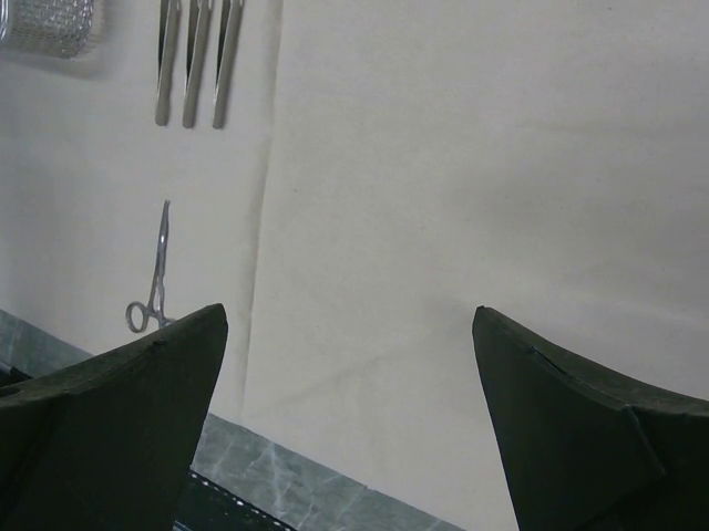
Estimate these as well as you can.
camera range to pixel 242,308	331 millimeters.
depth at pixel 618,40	207 millimeters.
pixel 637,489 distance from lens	61 millimeters.
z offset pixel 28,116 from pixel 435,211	143 millimeters.
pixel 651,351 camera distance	222 millimeters.
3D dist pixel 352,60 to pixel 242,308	192 millimeters.
